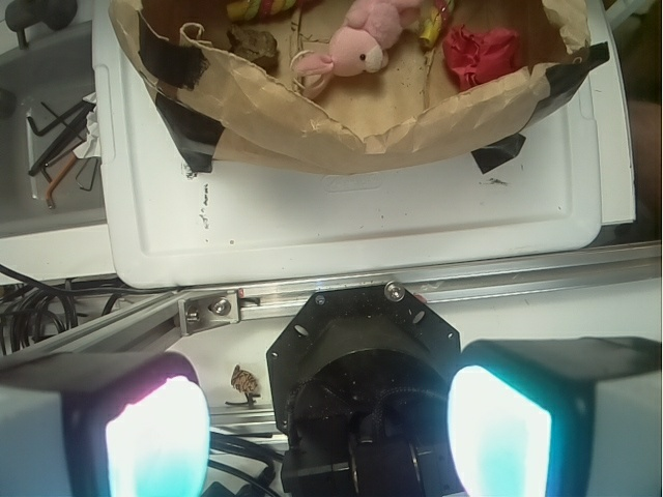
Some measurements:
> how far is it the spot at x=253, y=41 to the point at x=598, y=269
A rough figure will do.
Roughly 35 centimetres.
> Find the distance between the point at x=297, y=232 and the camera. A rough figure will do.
Roughly 28 centimetres.
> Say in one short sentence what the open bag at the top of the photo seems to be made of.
It seems to be made of brown paper.
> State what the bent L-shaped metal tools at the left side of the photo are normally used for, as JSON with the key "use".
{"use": "turning hex socket screws"}
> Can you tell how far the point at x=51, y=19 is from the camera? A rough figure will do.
Roughly 29 centimetres.
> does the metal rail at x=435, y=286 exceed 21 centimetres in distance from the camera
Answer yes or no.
Yes.
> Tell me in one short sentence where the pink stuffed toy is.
The pink stuffed toy is in the open brown bag, to the left of a crumpled red item.
